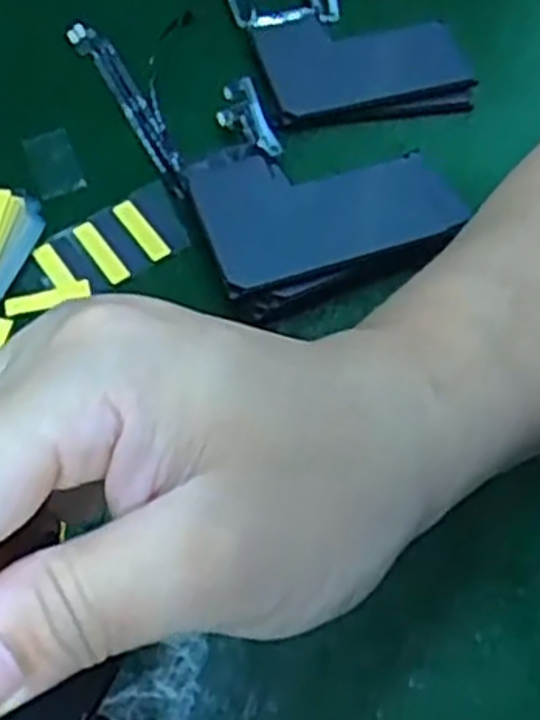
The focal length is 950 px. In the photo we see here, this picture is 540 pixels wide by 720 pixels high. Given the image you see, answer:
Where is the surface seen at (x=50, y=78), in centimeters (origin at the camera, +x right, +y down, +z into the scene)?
(-9.3, -11.9, 38.9)

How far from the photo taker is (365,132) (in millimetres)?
365

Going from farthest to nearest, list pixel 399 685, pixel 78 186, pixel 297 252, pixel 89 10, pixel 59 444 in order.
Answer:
pixel 89 10
pixel 78 186
pixel 297 252
pixel 399 685
pixel 59 444

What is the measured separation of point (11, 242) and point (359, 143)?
137 mm

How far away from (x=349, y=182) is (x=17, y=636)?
21.5cm

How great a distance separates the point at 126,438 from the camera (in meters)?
0.158

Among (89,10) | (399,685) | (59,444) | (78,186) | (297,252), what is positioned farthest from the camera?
(89,10)

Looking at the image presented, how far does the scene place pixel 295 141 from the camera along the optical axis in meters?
0.359

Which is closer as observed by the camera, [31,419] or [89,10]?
[31,419]

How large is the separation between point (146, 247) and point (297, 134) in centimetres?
7.6

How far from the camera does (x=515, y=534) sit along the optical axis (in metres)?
0.282

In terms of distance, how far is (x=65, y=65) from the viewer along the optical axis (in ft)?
1.277

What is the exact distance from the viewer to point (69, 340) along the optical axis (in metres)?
0.160

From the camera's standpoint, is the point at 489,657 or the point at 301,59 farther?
the point at 301,59

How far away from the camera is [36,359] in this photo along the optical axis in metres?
0.159

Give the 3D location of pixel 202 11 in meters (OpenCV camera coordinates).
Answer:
(-0.029, -0.149, 0.393)

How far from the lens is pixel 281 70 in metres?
0.371

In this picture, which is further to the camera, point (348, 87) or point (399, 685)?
point (348, 87)

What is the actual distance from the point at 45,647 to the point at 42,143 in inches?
9.89

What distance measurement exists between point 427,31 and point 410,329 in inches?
8.78

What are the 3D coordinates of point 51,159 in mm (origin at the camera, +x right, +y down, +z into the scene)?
(-85, -78, 359)

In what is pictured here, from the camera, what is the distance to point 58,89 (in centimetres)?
38.6

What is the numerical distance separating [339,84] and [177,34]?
2.87 inches
